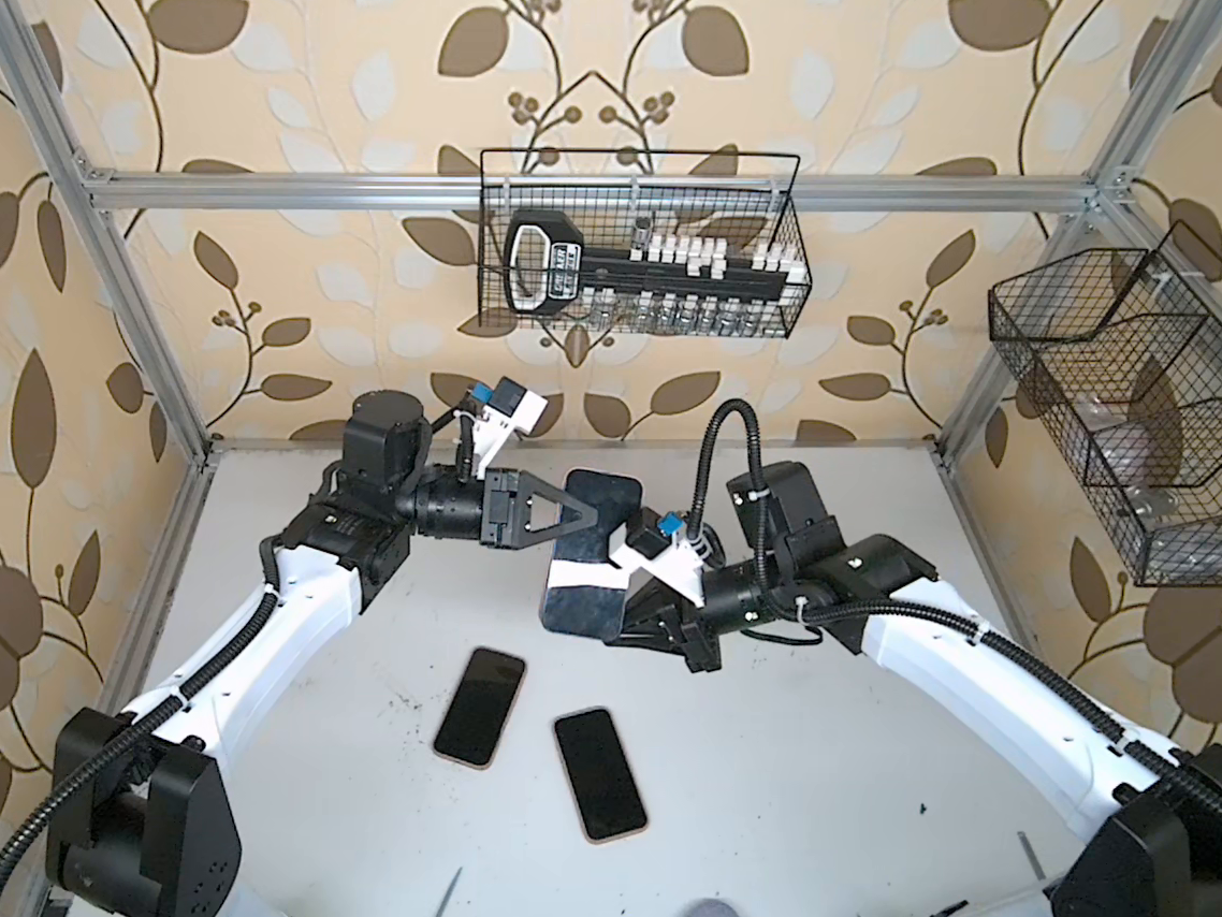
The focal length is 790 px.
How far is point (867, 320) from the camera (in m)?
1.09
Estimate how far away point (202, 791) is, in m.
0.43
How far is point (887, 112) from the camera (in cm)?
87.8
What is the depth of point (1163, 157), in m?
0.87
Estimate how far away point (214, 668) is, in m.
0.48
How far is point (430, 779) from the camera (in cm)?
90.1
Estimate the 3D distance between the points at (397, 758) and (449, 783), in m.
0.07
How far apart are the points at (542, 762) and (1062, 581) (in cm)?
71.1
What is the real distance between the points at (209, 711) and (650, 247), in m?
0.63
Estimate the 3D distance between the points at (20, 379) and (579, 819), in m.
0.77
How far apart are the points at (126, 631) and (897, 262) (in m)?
1.13
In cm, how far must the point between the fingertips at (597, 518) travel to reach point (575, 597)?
7.2
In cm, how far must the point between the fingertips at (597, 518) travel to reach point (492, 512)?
10.1
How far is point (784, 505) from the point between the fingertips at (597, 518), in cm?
15.6
